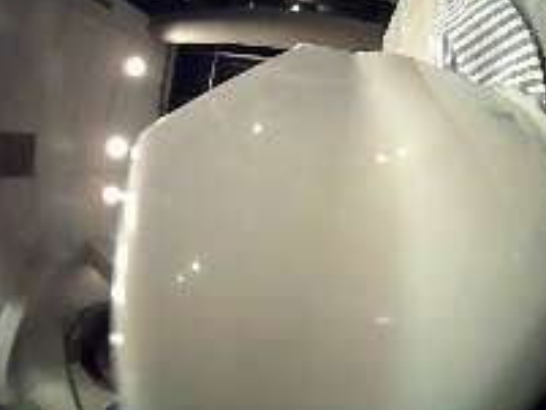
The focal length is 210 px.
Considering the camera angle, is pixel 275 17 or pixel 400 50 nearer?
pixel 400 50

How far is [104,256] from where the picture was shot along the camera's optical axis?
127.23 inches

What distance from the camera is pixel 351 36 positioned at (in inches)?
74.01

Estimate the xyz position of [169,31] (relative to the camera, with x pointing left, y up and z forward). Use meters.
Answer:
(1.665, 2.603, 2.300)

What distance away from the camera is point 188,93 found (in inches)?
148.28

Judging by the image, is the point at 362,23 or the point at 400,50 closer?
the point at 400,50

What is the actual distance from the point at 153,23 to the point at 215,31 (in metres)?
1.315

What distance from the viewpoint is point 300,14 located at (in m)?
1.891

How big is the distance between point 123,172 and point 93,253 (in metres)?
1.736

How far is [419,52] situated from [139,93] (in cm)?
449.4

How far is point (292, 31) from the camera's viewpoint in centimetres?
199.7

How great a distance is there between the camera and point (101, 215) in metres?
3.473

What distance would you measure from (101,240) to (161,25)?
417.5 cm

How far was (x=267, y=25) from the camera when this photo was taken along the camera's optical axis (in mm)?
2008

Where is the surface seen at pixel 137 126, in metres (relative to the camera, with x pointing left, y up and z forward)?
(2.747, 1.440, 3.530)

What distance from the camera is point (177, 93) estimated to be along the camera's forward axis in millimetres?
3818

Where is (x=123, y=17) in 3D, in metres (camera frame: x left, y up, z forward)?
(2.626, 2.972, 2.086)

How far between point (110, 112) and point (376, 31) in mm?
4373

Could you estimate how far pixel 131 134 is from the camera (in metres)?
3.495

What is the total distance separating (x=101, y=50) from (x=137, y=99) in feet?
3.943
